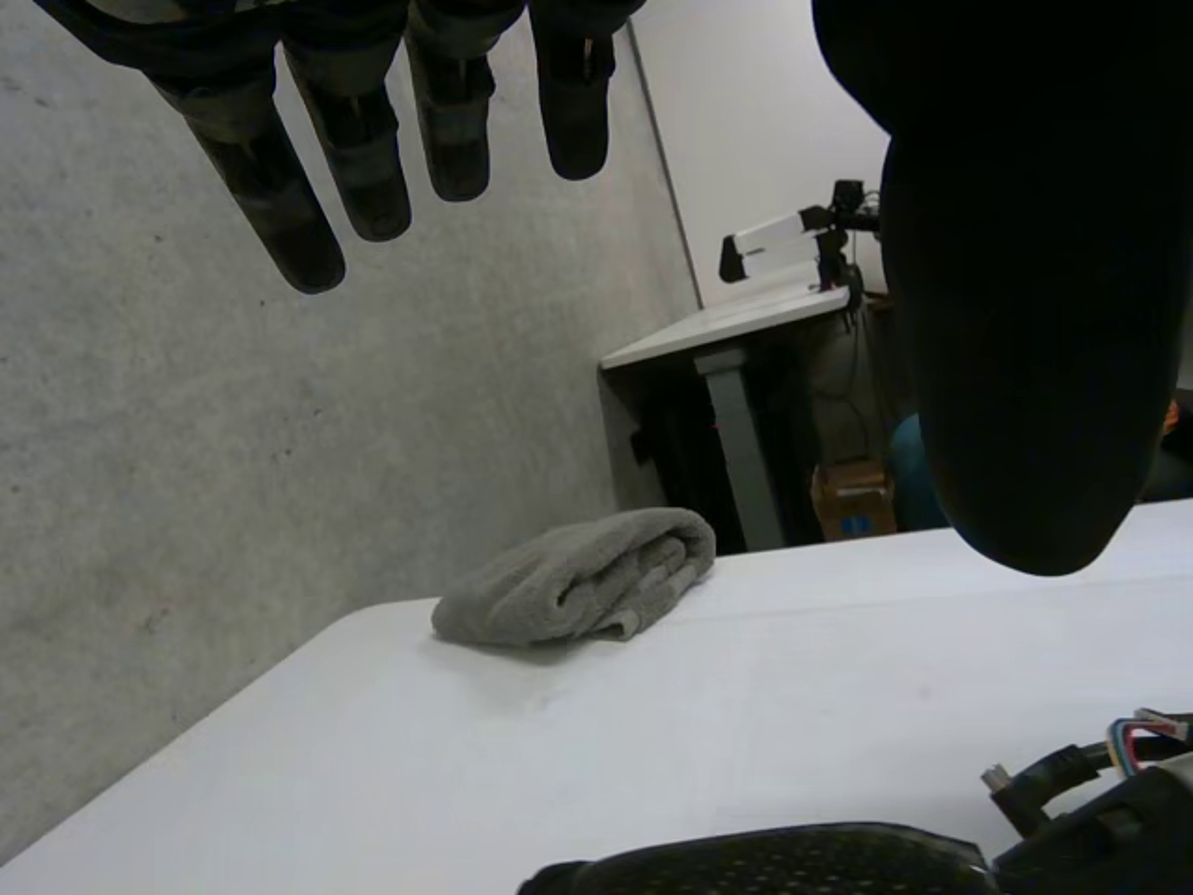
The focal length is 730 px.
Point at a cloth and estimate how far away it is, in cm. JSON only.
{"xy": [606, 577], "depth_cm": 61.4}
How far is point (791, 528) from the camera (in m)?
1.796
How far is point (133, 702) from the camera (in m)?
0.651
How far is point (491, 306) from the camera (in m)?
1.358
